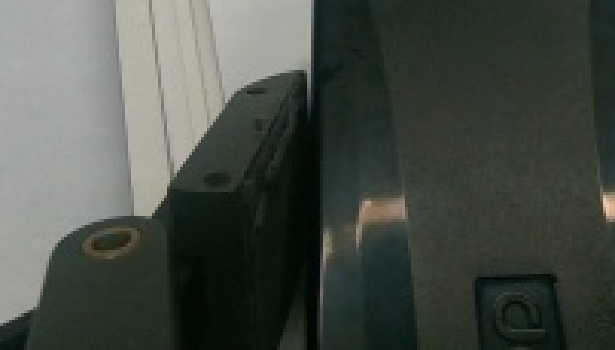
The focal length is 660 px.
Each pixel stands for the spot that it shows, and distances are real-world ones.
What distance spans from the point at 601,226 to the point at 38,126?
4.06 inches

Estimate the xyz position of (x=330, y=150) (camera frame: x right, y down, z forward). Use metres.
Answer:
(0.003, -0.003, 0.085)

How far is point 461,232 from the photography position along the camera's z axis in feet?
0.260

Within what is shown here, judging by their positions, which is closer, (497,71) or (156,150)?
(497,71)

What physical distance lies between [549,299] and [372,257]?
0.021 metres

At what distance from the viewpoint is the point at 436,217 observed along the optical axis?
0.264 ft

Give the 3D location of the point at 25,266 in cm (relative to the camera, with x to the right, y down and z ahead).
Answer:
(-4.7, 1.5, 12.2)

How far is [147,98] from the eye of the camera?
0.123 metres

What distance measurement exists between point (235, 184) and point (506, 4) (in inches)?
1.90

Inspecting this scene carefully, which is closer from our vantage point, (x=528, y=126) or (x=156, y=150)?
(x=528, y=126)

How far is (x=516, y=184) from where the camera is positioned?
3.19 inches

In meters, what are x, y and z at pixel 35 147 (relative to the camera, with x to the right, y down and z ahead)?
(-0.049, -0.005, 0.131)

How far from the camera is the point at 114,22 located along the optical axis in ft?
0.463

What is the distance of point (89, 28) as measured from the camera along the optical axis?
141 millimetres

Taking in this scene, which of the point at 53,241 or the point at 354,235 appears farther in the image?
the point at 53,241

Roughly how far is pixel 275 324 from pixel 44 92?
0.255 ft

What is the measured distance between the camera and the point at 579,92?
0.280 ft

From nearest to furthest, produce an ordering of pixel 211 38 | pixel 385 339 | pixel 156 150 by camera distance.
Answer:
pixel 385 339 < pixel 156 150 < pixel 211 38

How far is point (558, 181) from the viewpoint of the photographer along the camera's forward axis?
0.081 meters

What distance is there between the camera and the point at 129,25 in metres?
0.129

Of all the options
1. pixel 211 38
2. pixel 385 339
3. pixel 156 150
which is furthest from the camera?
pixel 211 38

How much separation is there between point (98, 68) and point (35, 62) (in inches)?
0.50
